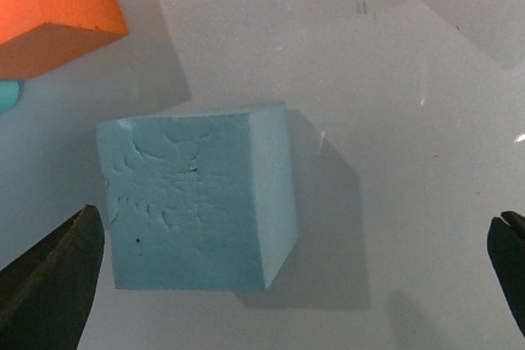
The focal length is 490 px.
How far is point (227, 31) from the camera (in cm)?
22.0
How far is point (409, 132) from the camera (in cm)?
20.1
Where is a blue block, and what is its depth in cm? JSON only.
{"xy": [201, 189], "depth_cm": 16.1}
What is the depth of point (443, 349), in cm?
20.1
